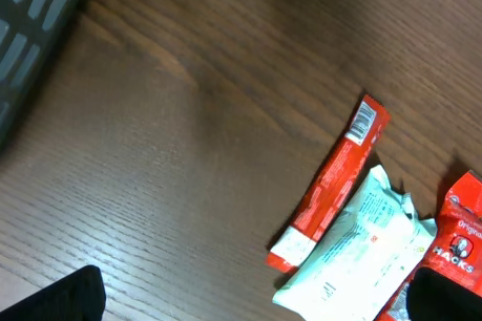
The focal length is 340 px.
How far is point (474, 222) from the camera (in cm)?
27.3
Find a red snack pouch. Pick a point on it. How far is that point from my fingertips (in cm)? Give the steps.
Where the fingertips would meet: at (250, 286), depth ~ 9.5 cm
Red snack pouch: at (329, 191), depth ~ 26.8 cm
Ahead = object depth - fingertip depth = 26.8 - 9.5 = 17.3 cm
Right of the fingertips ~ 6.0 cm
Down from the fingertips ~ -1.3 cm
Distance = sqrt(ahead**2 + right**2 + down**2) = sqrt(17.3**2 + 6.0**2 + (-1.3)**2) = 18.4 cm
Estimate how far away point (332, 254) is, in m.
0.259
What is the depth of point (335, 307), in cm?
26.3
